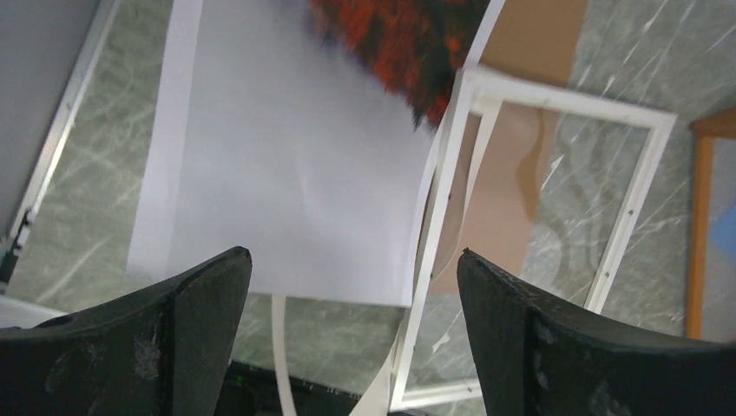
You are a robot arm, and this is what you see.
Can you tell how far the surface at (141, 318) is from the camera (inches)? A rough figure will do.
3 in.

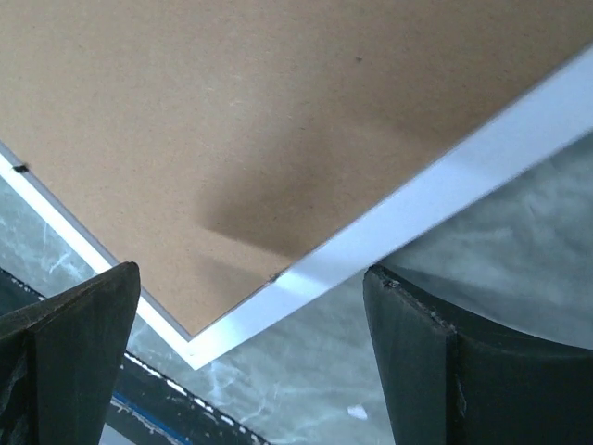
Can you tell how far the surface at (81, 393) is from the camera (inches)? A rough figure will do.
4 in.

